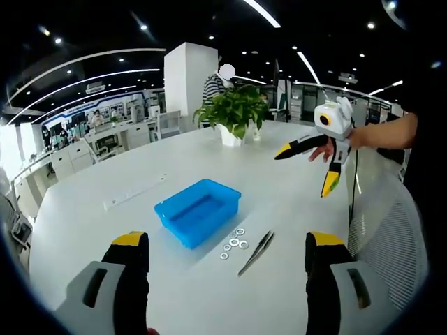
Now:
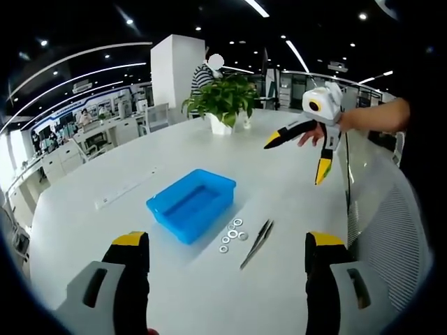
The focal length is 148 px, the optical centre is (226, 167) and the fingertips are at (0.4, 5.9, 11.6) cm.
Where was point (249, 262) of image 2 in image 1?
[247, 269]
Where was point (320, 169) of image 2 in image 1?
[327, 181]
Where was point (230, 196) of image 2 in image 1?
[235, 206]
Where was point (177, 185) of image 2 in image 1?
[184, 193]
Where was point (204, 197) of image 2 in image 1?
[209, 206]
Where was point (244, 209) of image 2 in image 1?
[247, 220]
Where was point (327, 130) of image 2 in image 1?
[337, 144]
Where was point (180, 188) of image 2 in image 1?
[187, 195]
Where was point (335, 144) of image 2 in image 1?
[344, 158]
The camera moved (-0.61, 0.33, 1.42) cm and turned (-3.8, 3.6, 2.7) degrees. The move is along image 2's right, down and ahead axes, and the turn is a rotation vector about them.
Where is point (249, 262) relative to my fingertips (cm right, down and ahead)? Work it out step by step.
Same point in image 1: (247, 269)
Lens distortion: too large to triangulate
Depth by eye ≈ 20.3 cm
Right of the camera ≈ 3.7 cm
Down from the camera ≈ 15.5 cm
Offset = (right, down, depth) - fingertips = (3.7, 15.5, 20.3) - (0.4, 5.9, 11.6) = (3.3, 9.6, 8.7) cm
If I closed now, would that point be between the fingertips? no
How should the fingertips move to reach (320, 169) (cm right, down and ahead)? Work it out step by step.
Same point in image 1: (327, 181)
Lens distortion: too large to triangulate
Depth by eye ≈ 21.9 cm
Right of the camera ≈ 16.4 cm
Down from the camera ≈ 0.2 cm
Offset = (right, down, depth) - fingertips = (16.4, 0.2, 21.9) - (0.4, 5.9, 11.6) = (16.0, -5.7, 10.3) cm
If I closed now, would that point be between the fingertips? no
